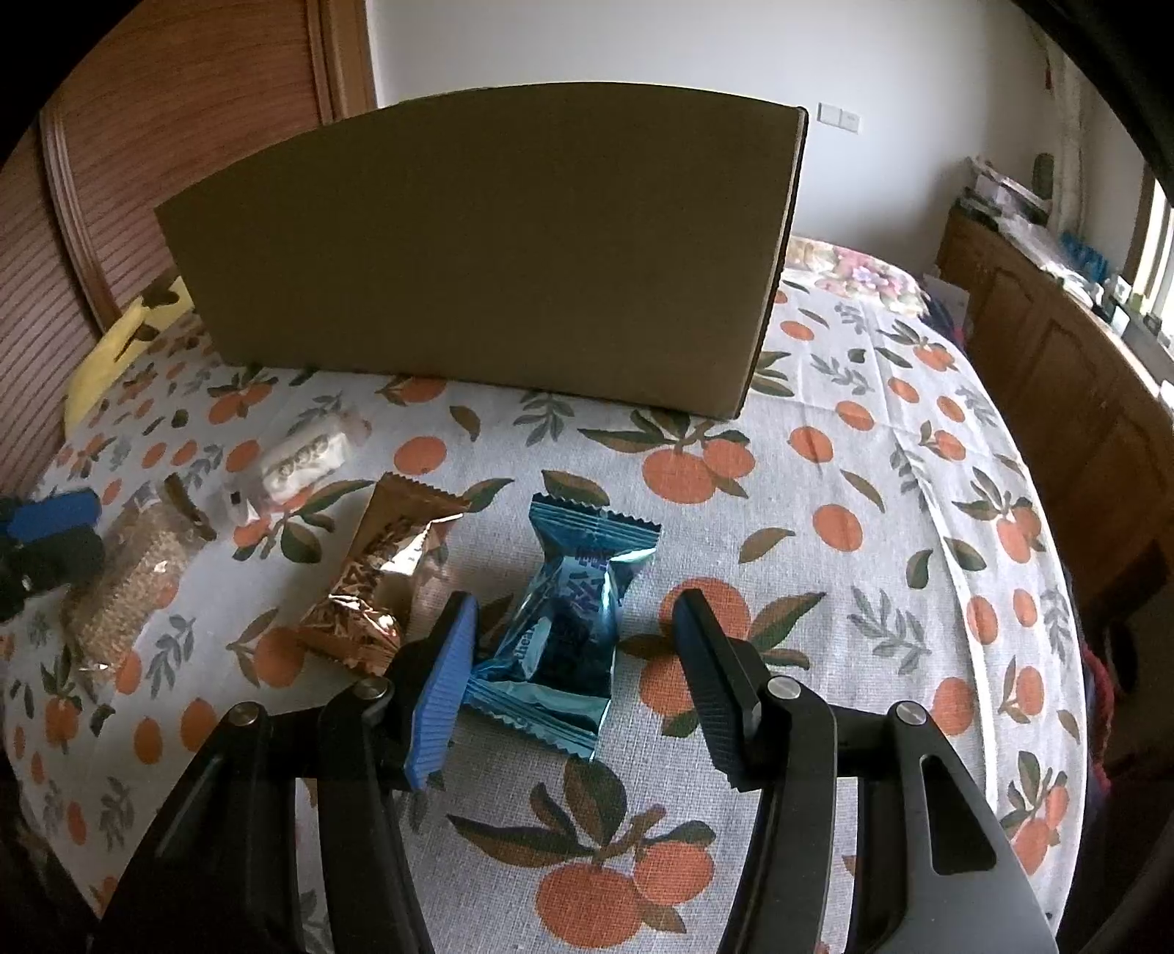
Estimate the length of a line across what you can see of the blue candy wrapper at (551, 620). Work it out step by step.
Real span ≈ 3.0 cm
Opposite edges: (508, 608), (619, 641)
Span in the image = sqrt((619 - 508)^2 + (641 - 608)^2) = 116 px
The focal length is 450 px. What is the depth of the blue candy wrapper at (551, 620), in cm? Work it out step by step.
Depth = focal length * real span / span in the image = 450 * 3.0 / 116 = 11.6 cm
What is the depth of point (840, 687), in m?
0.106
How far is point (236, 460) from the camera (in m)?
0.167
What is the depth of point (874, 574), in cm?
12.8
